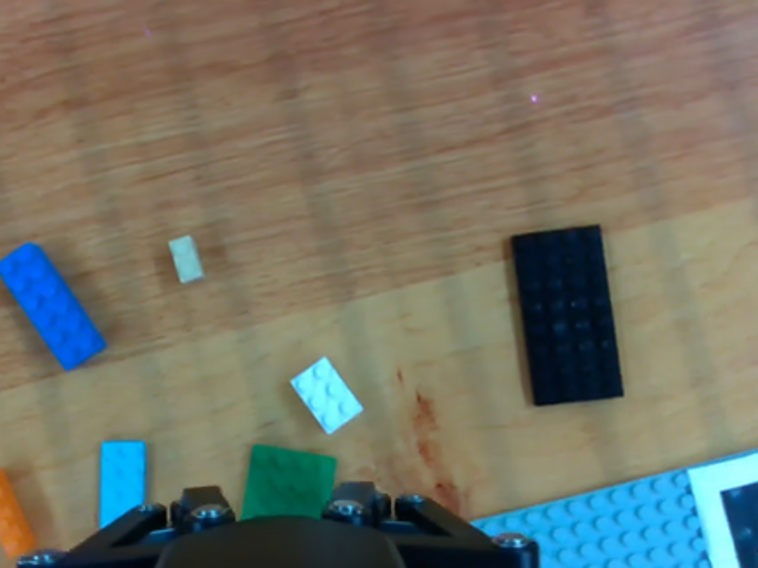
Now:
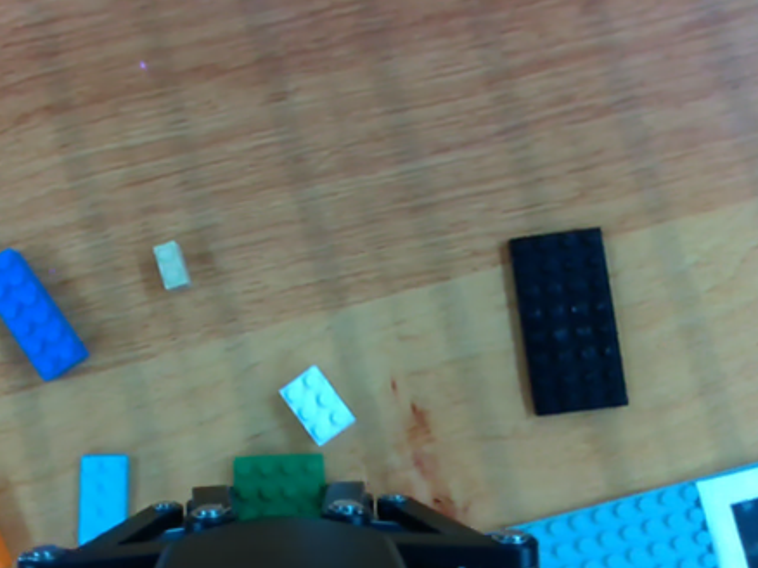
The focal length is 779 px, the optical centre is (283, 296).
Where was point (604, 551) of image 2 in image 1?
[599, 535]
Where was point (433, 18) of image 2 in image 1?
[441, 18]
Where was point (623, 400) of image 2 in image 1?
[619, 392]
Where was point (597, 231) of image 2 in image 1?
[597, 228]
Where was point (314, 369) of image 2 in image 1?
[323, 361]
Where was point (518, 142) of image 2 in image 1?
[522, 141]
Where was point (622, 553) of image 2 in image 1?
[616, 537]
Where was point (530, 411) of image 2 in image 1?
[530, 401]
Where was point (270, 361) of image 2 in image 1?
[281, 351]
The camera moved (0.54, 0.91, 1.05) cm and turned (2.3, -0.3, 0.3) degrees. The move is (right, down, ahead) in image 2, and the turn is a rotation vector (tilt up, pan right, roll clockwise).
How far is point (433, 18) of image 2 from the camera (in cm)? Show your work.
In image 1: (441, 18)
Lens distortion: small
Without the rotation = (441, 18) rotated by (-2.3, 0.3, -0.3) degrees = (442, 52)
Shift in y = 52 - 18 = 34 px
Pixels from centre = 52 - 296 = -244 px
Depth = (focal length × move down - pixels from centre × move ahead) / shift = (779 × 0.91 - (-244) × 1.05) / 34 = (708.89 - (-256.2)) / 34 = 965.09 / 34 = 28.4 cm
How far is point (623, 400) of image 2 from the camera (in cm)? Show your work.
In image 1: (619, 392)
Lens distortion: small
Without the rotation = (619, 392) rotated by (-2.3, 0.3, -0.3) degrees = (626, 422)
Shift in y = 422 - 400 = 22 px
Pixels from centre = 422 - 296 = 126 px
Depth = (focal length × move down - pixels from centre × move ahead) / shift = (779 × 0.91 - 126 × 1.05) / 22 = (708.89 - 132.3) / 22 = 576.59 / 22 = 26.2 cm
